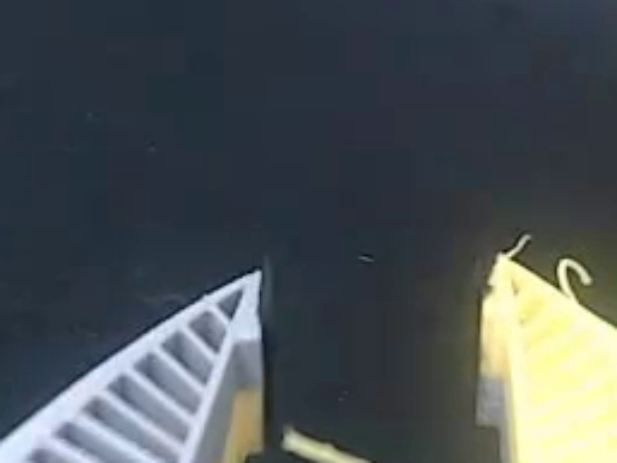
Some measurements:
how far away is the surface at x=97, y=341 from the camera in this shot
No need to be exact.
~0.27 meters
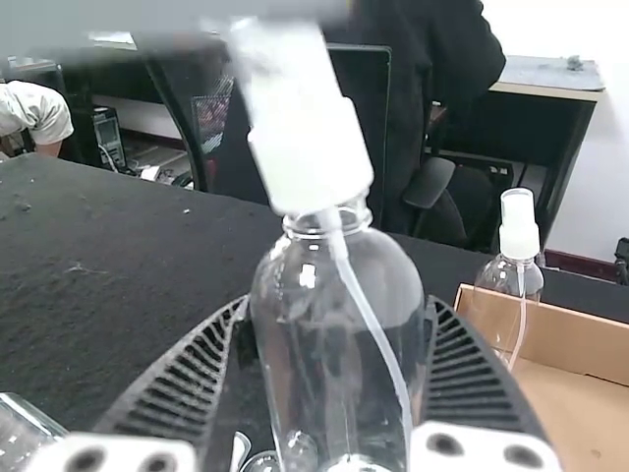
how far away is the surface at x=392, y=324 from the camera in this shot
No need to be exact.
~0.11 meters
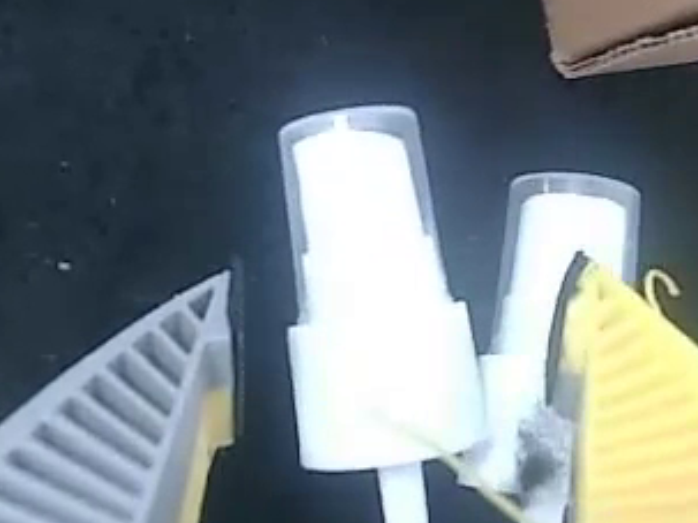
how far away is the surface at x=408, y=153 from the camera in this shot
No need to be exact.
~0.14 meters
